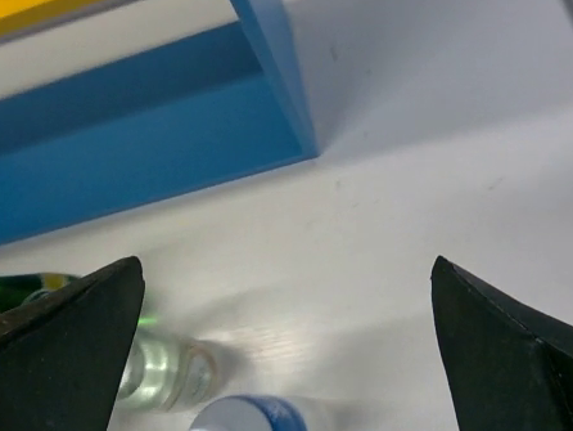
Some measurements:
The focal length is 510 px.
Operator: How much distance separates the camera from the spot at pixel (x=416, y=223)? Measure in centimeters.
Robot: 46.9
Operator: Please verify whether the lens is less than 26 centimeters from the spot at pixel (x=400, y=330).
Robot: nope
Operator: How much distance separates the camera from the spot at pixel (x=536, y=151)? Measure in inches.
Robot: 18.1
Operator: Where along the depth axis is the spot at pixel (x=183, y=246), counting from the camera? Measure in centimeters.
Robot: 52.6
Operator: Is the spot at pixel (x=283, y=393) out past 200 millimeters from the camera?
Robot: yep
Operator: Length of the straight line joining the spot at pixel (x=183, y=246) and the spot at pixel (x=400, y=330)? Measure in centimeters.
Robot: 23.3
